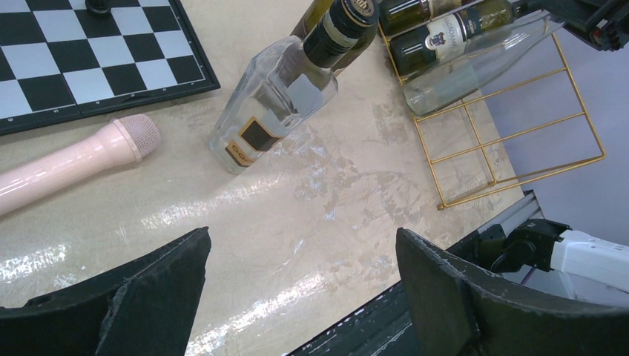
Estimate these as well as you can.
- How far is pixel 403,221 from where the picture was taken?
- 55.2 centimetres
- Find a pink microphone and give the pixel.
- 75,159
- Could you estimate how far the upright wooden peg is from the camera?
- can't see any upright wooden peg
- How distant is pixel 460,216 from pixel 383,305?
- 26.5 centimetres
